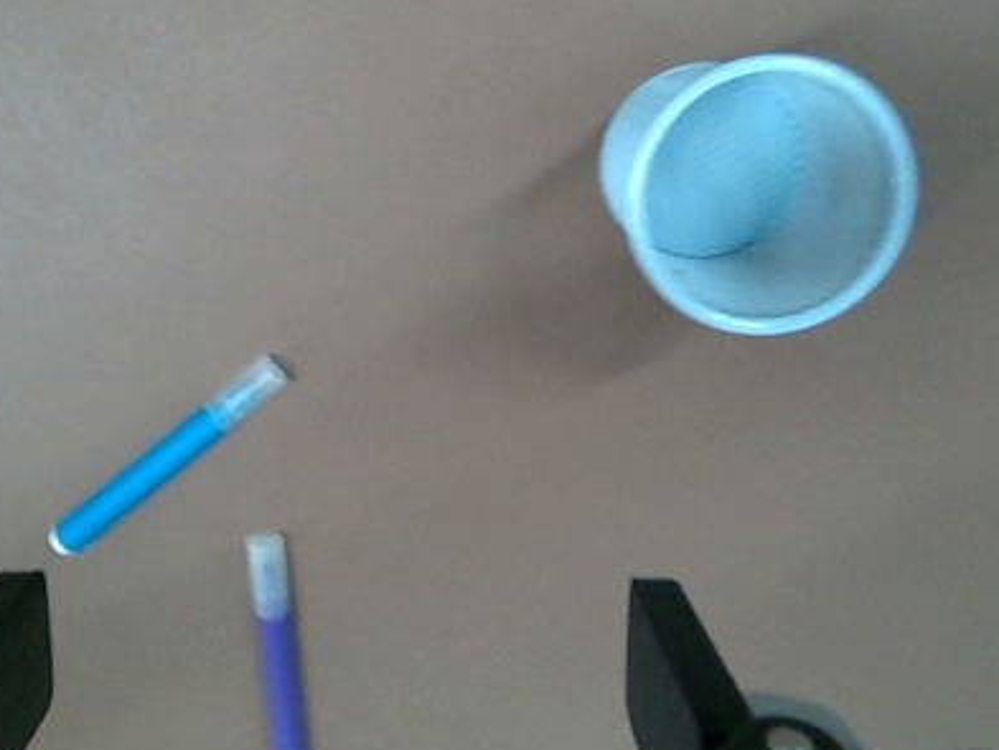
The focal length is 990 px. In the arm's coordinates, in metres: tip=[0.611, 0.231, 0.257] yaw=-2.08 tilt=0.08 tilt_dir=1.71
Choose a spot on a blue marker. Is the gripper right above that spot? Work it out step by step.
Blue marker: at (265, 380)
Where the gripper would land: (424, 280)
Offset right in the picture ≈ -0.071 m
Offset up in the picture ≈ -0.044 m
Picture right, in the arm's axes = (cos(yaw), sin(yaw)) = (cos(-2.08), sin(-2.08)) = (-0.487, -0.873)
Picture up, in the arm's axes = (-sin(yaw), cos(yaw)) = (0.873, -0.487)
Move = offset right × picture right + offset up × picture up = -0.071 × (-0.487, -0.873) + (-0.044) × (0.873, -0.487) = (-0.004, 0.083) m
New position = tip + move = (0.611, 0.231) + (-0.004, 0.083) = (0.607, 0.314) m
Length of the move = √((-0.004)² + 0.083²) = 0.083 m
Lined up (within 0.02 m)? 0.083 ≥ 0.02, so no
